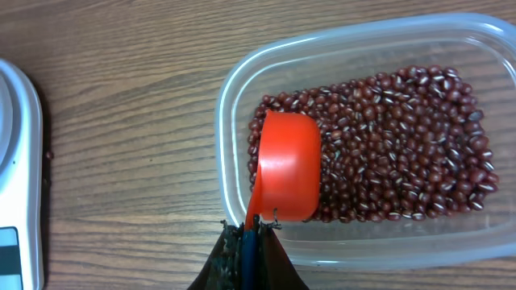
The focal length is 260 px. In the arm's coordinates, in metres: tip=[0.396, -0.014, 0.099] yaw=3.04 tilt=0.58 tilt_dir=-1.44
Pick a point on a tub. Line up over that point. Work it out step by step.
Tub: at (234, 96)
Spot straight below the gripper: (276, 208)
Error right in the picture ≈ -0.018 m
Error up in the picture ≈ 0.067 m
Picture right, in the arm's axes = (cos(yaw), sin(yaw)) = (cos(3.04), sin(3.04)) = (-0.995, 0.101)
Picture up, in the arm's axes = (-sin(yaw), cos(yaw)) = (-0.101, -0.995)
Move = error right × picture right + error up × picture up = -0.018 × (-0.995, 0.101) + 0.067 × (-0.101, -0.995) = (0.011, -0.068) m
New position = tip + move = (0.396, -0.014) + (0.011, -0.068) = (0.407, -0.082) m
Length of the move = √(0.011² + (-0.068)²) = 0.069 m
Lined up to begin with (within 0.02 m)? 0.069 ≥ 0.02, so no
